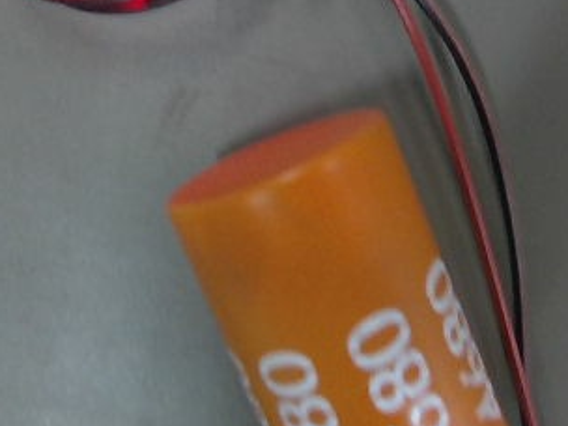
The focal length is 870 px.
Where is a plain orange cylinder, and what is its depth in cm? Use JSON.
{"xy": [307, 238], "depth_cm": 14.7}
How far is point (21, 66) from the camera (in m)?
0.189
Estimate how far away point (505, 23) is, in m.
0.184
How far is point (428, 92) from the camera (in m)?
0.188
